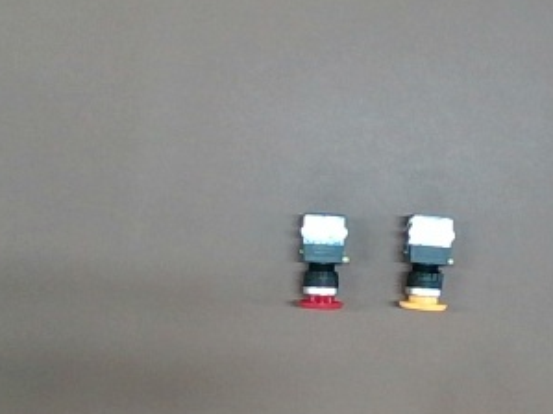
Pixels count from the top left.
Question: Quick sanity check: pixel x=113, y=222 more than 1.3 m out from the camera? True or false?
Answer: False

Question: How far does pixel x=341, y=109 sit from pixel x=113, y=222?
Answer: 0.211 m

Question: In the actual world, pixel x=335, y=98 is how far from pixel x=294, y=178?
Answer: 0.074 m

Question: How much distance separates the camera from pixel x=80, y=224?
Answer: 0.600 m

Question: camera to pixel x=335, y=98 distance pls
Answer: 0.599 m

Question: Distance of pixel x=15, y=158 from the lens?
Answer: 0.600 m

